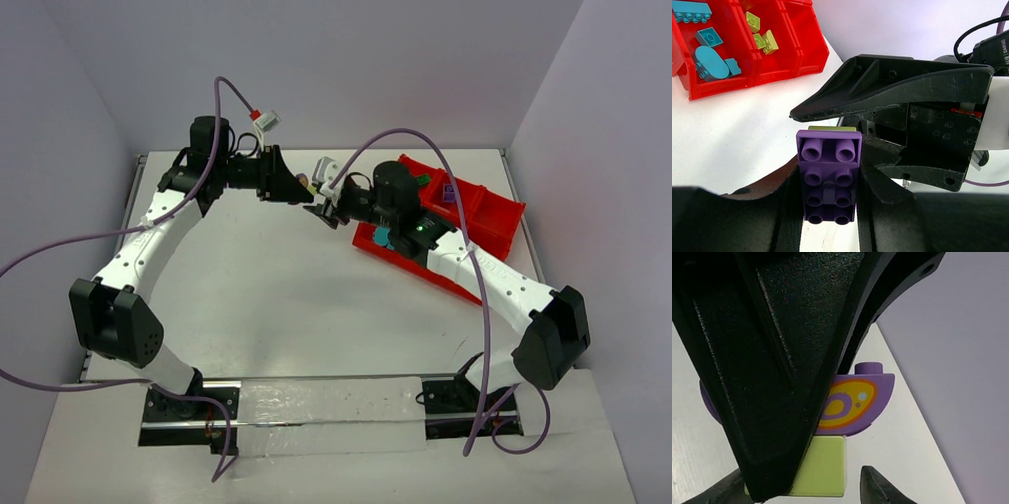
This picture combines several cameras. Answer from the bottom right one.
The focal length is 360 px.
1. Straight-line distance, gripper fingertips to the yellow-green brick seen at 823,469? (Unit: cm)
4.1 centimetres
